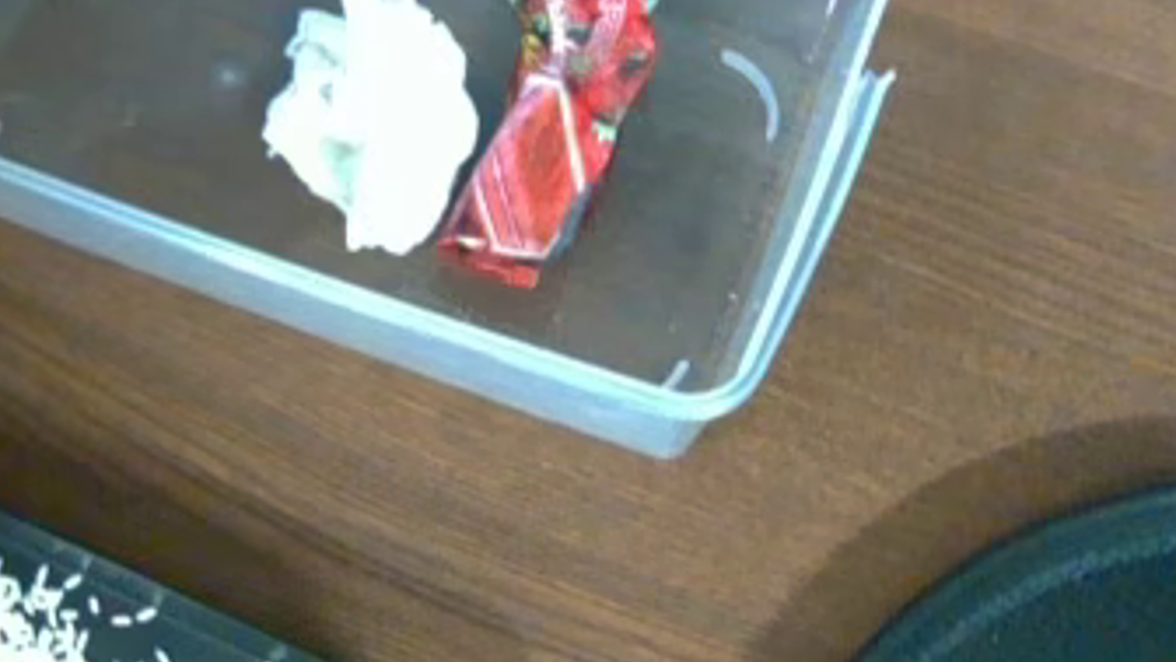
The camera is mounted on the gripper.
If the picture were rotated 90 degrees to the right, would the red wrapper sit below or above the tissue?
Below.

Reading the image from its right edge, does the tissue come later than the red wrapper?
Yes.

